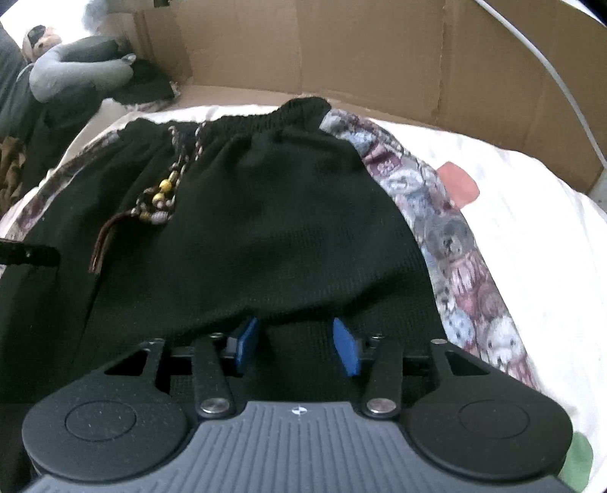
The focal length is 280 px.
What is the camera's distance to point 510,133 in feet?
0.747

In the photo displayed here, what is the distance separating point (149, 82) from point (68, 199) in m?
0.355

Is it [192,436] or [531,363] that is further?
[531,363]

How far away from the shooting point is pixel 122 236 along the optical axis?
20.1 cm

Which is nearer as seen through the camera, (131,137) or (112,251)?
(112,251)

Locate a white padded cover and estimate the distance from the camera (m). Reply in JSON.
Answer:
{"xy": [524, 258], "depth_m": 0.162}

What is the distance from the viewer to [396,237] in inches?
6.82

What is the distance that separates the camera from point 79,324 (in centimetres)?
16.0

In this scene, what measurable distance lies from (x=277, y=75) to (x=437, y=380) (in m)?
0.458

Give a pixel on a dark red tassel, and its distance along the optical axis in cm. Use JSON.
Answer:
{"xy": [102, 238], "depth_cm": 17.9}

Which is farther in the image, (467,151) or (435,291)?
(467,151)

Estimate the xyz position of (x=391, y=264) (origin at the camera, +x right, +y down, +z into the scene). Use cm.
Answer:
(5.3, 0.4, 16.5)

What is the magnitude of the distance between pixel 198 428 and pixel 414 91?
363 millimetres

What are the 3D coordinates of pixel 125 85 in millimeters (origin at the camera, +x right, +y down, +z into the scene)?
(-371, -360, 410)

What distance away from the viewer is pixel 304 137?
0.764 ft

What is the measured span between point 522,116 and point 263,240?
0.981ft

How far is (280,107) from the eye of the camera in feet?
0.843

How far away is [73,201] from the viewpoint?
24.2cm

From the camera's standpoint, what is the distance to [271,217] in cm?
19.9
